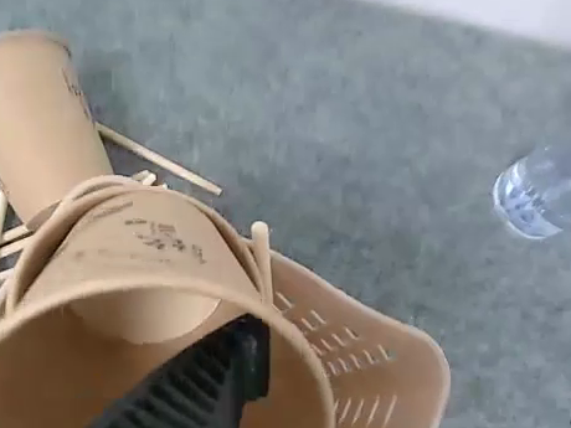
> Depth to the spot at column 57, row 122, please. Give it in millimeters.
316 millimeters
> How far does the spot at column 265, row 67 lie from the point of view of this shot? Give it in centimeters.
43.2 centimeters
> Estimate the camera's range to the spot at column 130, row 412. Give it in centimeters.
9.3 centimeters
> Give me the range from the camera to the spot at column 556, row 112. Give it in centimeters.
49.7 centimeters
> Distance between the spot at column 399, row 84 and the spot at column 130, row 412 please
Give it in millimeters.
411 millimeters
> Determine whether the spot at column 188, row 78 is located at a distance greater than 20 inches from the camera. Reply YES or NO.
NO
